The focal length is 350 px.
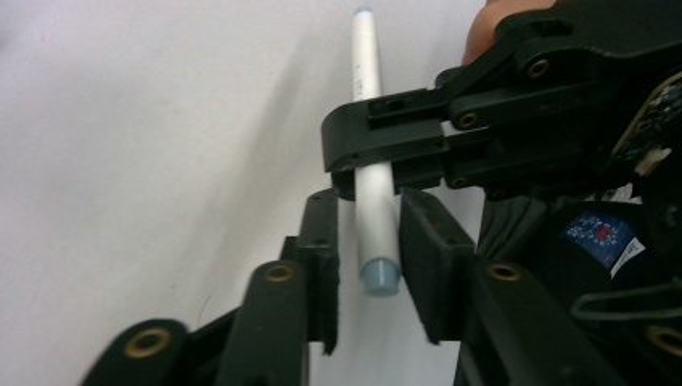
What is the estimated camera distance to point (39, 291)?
142 mm

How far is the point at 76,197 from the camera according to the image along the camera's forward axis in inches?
6.26

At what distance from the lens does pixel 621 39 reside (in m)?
0.09

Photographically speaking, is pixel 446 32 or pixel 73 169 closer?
pixel 73 169

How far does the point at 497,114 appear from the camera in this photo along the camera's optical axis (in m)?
0.11

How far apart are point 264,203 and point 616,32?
0.15m

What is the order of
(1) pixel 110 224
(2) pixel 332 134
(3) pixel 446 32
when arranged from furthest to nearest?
(3) pixel 446 32
(1) pixel 110 224
(2) pixel 332 134

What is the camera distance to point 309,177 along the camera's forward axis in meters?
0.19

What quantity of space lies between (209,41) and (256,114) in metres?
0.06

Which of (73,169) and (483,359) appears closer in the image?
(483,359)

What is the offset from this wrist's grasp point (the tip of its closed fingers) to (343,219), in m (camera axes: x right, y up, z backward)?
(-0.008, -0.007, -0.079)

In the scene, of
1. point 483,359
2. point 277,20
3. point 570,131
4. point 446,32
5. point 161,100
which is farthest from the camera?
point 446,32

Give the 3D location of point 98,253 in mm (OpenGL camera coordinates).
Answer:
(-107, -27, -153)

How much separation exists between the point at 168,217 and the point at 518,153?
0.511 ft

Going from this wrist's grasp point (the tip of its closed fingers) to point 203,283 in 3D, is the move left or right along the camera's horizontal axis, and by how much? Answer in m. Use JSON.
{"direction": "left", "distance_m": 0.073}

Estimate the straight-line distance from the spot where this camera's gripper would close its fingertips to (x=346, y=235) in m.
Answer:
0.08

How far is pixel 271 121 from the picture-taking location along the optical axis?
201 mm

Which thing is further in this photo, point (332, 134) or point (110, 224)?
point (110, 224)

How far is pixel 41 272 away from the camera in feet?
0.47

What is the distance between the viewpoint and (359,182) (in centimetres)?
10.1

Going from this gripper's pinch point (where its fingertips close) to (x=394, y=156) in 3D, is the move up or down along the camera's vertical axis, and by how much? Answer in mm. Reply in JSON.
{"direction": "up", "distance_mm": 18}

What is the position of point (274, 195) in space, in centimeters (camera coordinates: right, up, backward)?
(-3.5, -0.1, -18.5)

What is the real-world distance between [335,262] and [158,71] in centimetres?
17.8

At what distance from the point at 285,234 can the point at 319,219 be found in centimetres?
9.6

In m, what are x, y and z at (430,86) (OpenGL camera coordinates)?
(0.063, 0.075, -0.245)

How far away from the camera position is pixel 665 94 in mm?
100

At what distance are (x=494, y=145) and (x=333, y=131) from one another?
67mm
